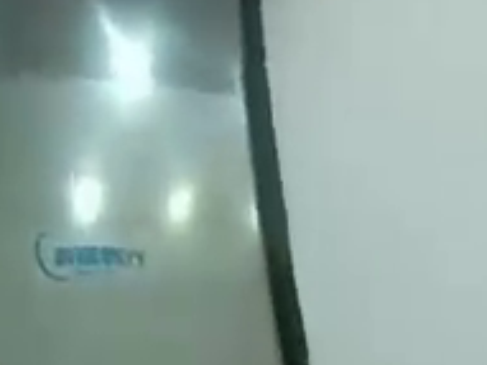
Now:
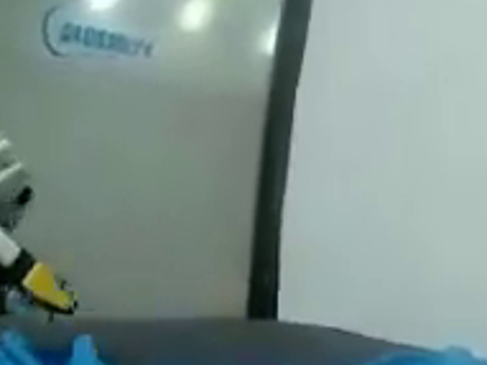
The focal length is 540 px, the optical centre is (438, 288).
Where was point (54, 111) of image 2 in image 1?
[69, 331]
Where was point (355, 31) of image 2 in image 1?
[327, 187]
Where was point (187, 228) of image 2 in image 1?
out of view
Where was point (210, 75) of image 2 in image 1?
[206, 264]
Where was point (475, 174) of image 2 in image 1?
[475, 291]
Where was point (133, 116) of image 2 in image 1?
[145, 320]
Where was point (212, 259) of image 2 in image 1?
out of view
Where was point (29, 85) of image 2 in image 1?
[39, 312]
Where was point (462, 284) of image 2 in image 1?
out of view
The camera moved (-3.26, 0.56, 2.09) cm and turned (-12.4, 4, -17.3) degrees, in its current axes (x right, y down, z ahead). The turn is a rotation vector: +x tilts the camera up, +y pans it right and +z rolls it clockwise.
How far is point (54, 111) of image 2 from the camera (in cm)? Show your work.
Match in image 1: (69, 331)
Lens distortion: too large to triangulate
Depth ≈ 78.2 cm
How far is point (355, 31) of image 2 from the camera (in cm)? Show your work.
Match in image 1: (327, 187)
Lens distortion: too large to triangulate
Depth ≈ 100.0 cm
